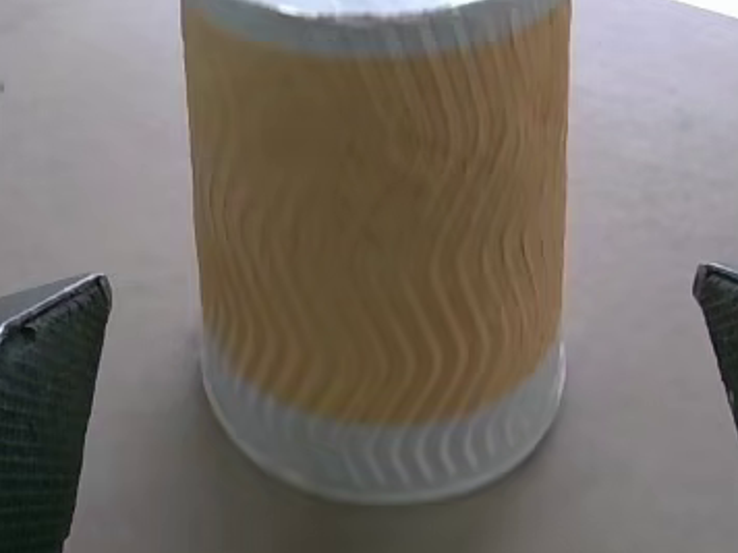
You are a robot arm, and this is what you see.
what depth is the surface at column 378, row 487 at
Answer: I'd say 13.5 cm.
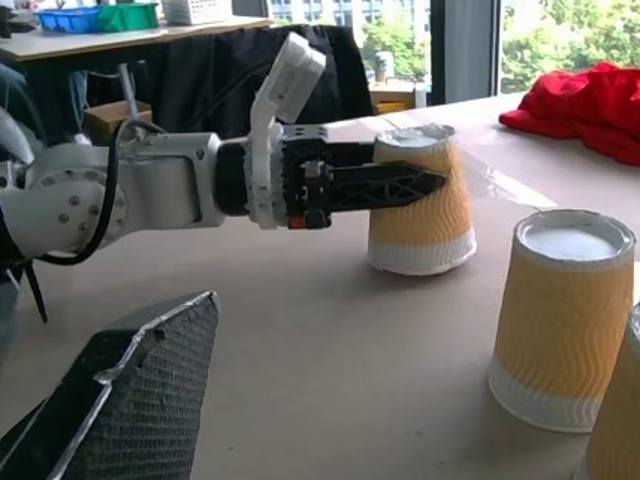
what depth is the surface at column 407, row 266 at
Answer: I'd say 37.7 cm.
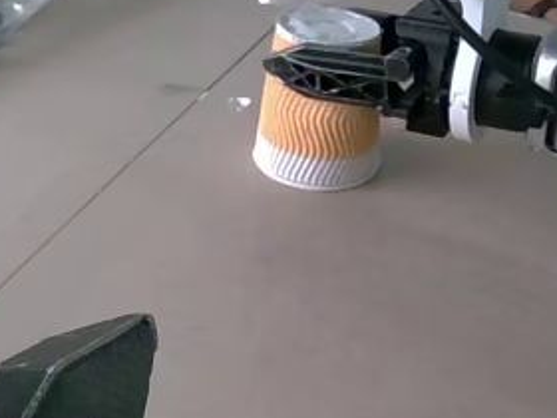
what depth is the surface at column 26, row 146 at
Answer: I'd say 46.0 cm.
